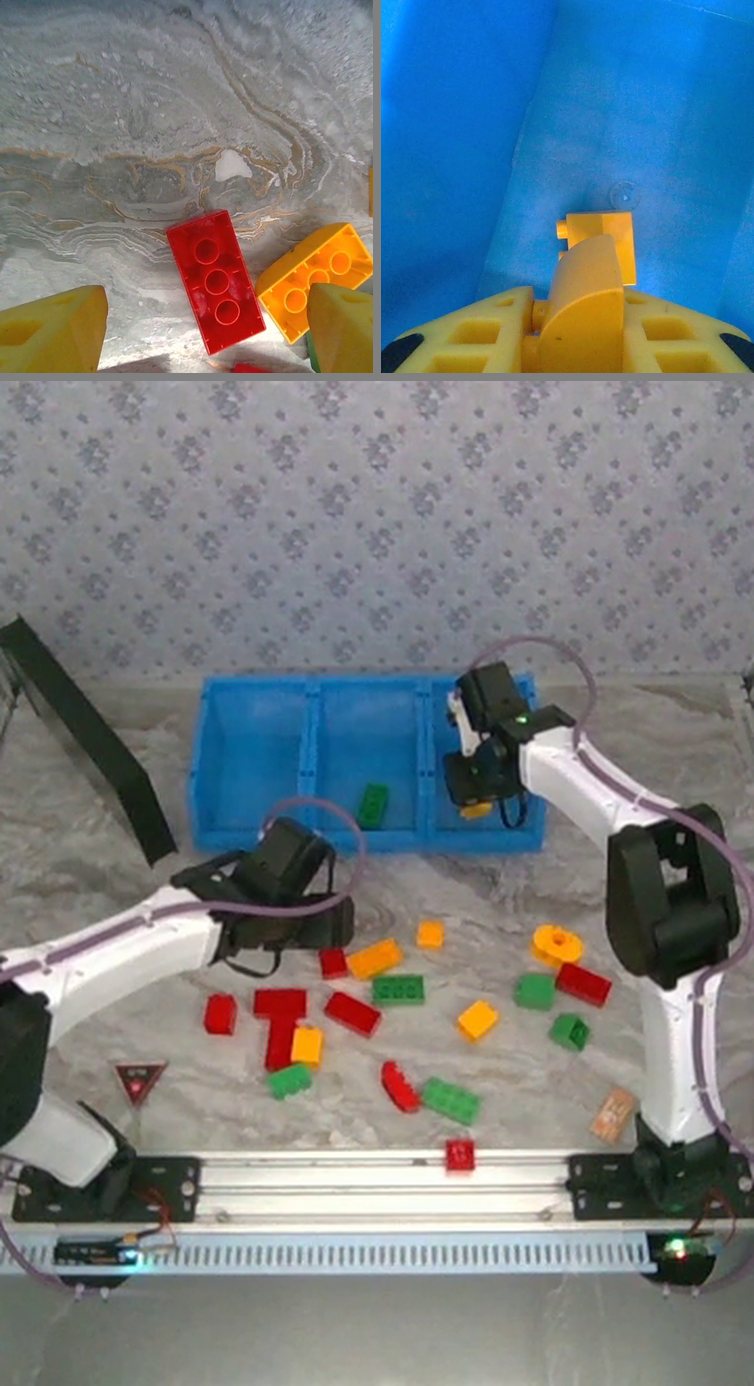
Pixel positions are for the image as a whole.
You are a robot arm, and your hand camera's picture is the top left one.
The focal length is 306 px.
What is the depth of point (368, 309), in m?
0.071
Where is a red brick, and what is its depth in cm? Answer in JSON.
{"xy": [216, 278], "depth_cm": 15.3}
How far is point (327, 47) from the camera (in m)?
0.187
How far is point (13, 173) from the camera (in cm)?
15.1
